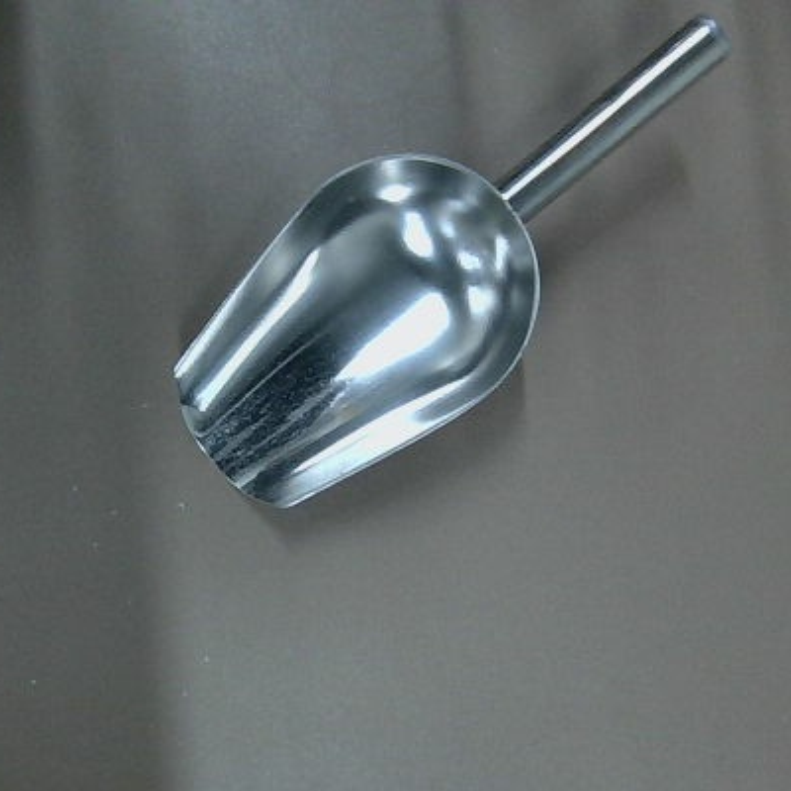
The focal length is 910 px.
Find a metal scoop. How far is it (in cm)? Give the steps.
Position in the image: (384, 311)
Edge pixels: (379, 158), (535, 313)
Size in the image = √((535 − 379)² + (313 − 158)²) = 220 px
Physical size ≈ 7.9 cm
Distance from the camera = focal length × physical size / size in the image = 910 × 7.9 / 220 = 32.7 cm
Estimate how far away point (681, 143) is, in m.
0.37
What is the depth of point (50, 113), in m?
0.37
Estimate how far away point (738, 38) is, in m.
0.37
